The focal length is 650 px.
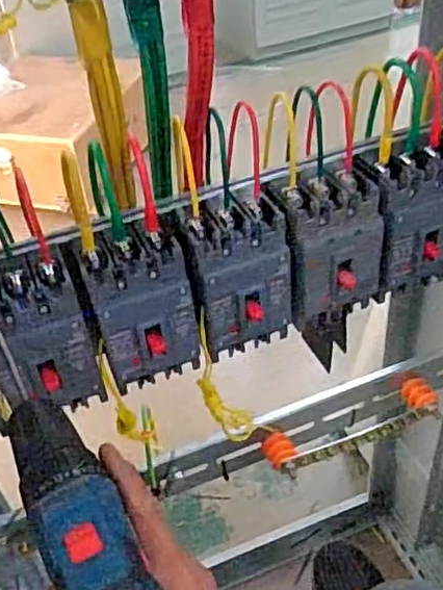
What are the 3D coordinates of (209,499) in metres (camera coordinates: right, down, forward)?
(-0.025, 0.436, 1.353)

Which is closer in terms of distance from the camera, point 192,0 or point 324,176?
point 192,0

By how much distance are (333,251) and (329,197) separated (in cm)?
4.3

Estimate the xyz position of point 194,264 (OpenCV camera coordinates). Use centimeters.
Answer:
(-2.0, -2.3, 50.0)

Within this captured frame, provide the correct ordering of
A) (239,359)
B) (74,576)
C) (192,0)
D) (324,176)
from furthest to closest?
(239,359) → (324,176) → (192,0) → (74,576)

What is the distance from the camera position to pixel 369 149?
1.837 ft

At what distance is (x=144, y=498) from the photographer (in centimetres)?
35.9

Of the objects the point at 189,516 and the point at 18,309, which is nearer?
the point at 18,309

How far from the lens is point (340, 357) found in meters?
1.412

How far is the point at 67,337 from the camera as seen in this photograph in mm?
477

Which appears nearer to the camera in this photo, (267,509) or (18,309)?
(18,309)

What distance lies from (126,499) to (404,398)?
1.672 ft

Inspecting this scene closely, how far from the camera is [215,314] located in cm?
52.3

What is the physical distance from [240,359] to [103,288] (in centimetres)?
111.7

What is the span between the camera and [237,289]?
516 millimetres

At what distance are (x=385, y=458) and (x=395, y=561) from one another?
0.205 meters

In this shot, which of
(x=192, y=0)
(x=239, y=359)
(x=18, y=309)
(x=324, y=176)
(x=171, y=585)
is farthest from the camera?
(x=239, y=359)

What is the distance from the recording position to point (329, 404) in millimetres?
781

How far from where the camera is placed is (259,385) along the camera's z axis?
1.560m

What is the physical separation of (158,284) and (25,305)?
0.322 feet

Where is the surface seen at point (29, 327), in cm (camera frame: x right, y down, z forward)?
(-13.9, 2.4, 46.8)

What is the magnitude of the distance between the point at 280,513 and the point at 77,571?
1079 mm

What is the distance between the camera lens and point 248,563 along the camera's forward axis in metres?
1.237
